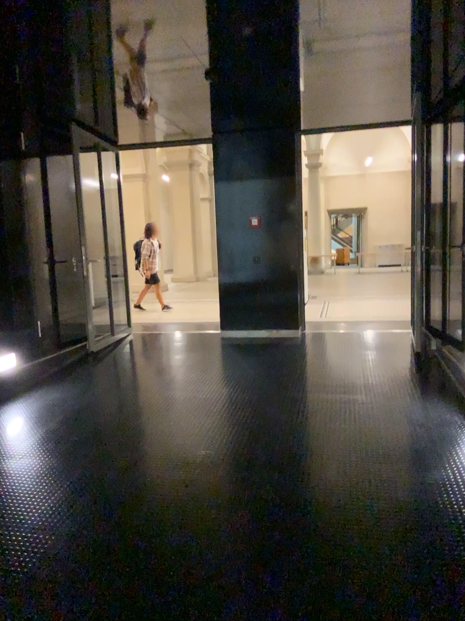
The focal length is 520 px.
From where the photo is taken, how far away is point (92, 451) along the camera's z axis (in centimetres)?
349

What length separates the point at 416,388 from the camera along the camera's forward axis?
4309 mm

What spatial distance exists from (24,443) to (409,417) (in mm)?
2773

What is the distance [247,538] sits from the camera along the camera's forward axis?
97.0 inches

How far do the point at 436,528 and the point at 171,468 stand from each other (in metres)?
1.53

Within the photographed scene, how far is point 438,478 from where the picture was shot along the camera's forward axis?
2.91 metres

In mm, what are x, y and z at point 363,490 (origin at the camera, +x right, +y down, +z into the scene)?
(712, 993, 2824)

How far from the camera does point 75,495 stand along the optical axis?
2932 mm

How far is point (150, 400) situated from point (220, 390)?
0.62 meters

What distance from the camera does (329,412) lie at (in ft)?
12.9

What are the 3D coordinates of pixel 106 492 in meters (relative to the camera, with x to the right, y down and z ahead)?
(-0.73, 1.05, 2.95)

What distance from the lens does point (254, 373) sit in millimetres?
4926

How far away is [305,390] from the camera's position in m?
4.43

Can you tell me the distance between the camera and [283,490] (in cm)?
288

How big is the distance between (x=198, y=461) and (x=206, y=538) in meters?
0.81

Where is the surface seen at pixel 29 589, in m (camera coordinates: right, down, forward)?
(-0.87, 1.20, 2.20)

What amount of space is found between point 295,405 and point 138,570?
6.83 feet
